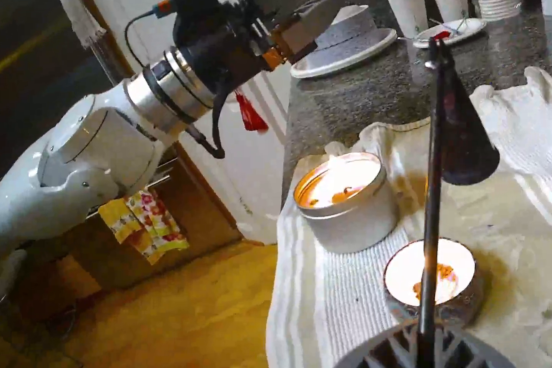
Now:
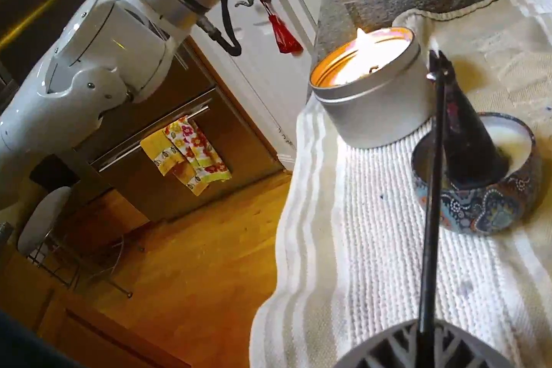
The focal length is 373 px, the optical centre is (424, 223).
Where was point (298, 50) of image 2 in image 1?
[264, 128]
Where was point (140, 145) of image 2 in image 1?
[98, 212]
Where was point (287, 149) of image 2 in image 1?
[247, 218]
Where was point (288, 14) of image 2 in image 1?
[254, 94]
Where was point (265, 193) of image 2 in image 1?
[222, 262]
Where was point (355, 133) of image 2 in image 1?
[331, 239]
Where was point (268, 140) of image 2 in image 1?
[227, 208]
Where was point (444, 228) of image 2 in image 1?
hidden
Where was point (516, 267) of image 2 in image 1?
hidden
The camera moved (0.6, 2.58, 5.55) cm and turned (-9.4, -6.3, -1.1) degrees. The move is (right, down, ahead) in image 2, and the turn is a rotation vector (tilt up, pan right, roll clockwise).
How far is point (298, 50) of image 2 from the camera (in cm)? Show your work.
Match in image 1: (264, 128)
Lens distortion: too large to triangulate
Estimated depth ≈ 117.8 cm
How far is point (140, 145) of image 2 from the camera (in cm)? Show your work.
Match in image 1: (98, 212)
Lens distortion: too large to triangulate
Estimated depth ≈ 172.9 cm
